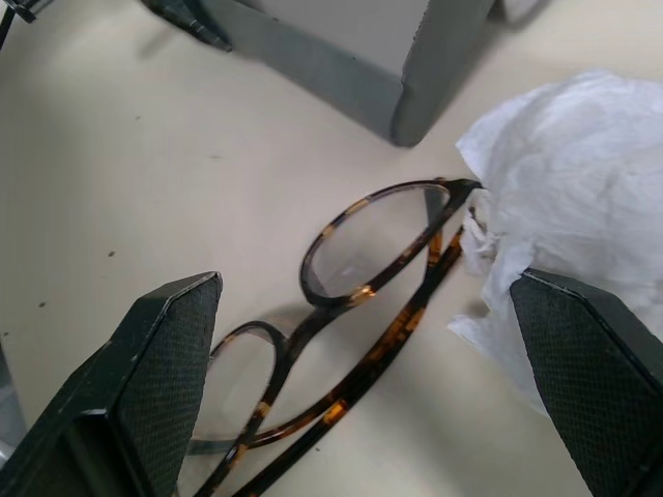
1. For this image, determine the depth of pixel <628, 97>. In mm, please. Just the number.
93
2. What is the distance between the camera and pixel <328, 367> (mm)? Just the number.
127
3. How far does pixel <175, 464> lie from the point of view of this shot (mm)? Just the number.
71
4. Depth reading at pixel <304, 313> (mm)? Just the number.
138
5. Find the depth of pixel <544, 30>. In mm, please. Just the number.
149
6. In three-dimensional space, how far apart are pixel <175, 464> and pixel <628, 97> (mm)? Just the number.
122
